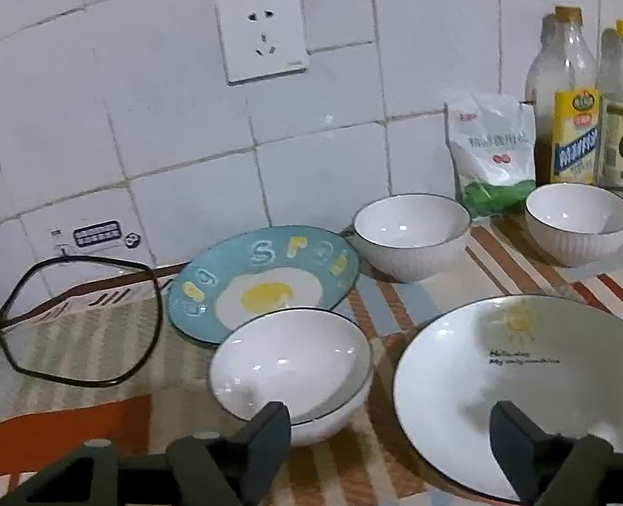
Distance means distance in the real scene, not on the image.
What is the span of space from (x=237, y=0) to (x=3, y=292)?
1.512 feet

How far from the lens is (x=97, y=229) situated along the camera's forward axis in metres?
0.564

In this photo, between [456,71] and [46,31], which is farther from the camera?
[456,71]

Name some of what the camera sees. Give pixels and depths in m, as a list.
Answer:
- white bowl [291,374]: 0.389 m
- white bag [490,150]: 0.565 m
- blue fried-egg plate [266,280]: 0.536 m

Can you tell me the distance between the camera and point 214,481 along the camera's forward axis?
83 mm

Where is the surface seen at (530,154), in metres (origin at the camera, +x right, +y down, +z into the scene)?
(0.261, -0.123, 0.556)

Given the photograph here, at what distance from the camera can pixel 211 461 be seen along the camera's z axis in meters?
0.092

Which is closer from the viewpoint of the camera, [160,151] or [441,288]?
[441,288]

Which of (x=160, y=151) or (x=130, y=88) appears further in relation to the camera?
(x=160, y=151)

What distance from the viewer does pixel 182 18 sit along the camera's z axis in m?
0.468

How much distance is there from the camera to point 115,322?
520 mm

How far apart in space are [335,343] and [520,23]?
436 millimetres

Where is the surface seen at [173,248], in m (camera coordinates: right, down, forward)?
(-0.168, -0.007, 0.593)

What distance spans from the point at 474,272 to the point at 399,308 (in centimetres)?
9.5

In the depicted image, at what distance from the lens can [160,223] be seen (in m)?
0.575

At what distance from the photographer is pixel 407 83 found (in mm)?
541

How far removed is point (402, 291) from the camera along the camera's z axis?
0.487m

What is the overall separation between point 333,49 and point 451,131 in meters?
0.173
